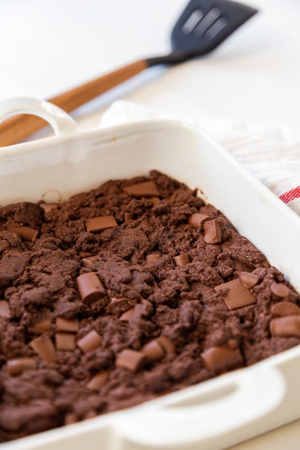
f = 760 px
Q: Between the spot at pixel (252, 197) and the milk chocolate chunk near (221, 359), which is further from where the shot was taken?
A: spot at pixel (252, 197)
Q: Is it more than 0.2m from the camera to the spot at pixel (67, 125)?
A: Yep
